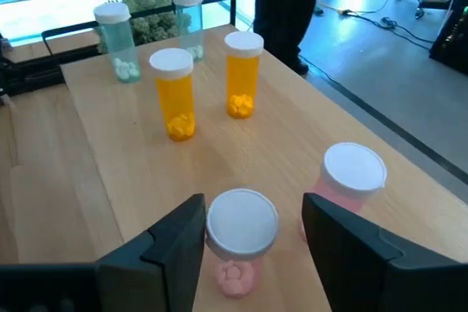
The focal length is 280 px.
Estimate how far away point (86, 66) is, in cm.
27.4
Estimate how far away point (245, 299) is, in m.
0.139
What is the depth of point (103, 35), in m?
0.229
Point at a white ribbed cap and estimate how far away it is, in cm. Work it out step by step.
Position in the image: (171, 61)
Opposite edges: (150, 63), (192, 63)
Span in the image = 192 - 150 = 42 px
Actual span ≈ 2.5 cm
Distance from the camera = focal length · actual span / span in the image = 280 · 2.5 / 42 = 16.7 cm
